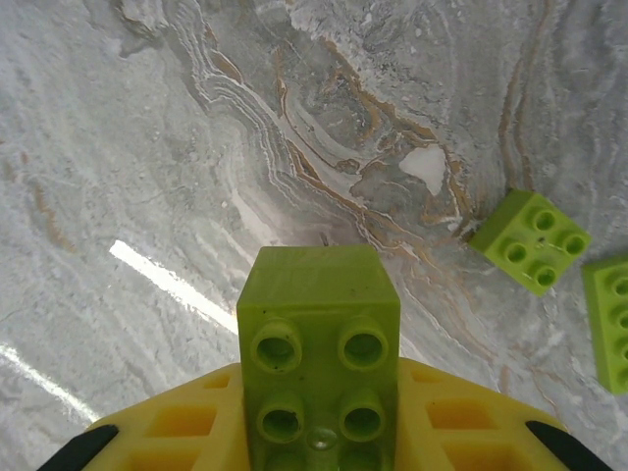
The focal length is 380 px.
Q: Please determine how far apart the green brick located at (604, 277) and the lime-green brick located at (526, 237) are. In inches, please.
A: That's roughly 1.9 in.
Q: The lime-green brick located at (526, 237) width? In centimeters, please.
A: Around 3.5 cm, I'd say.
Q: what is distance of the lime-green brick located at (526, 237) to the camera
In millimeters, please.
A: Roughly 152 mm from the viewpoint.
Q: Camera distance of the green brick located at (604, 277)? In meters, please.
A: It's about 0.166 m away.
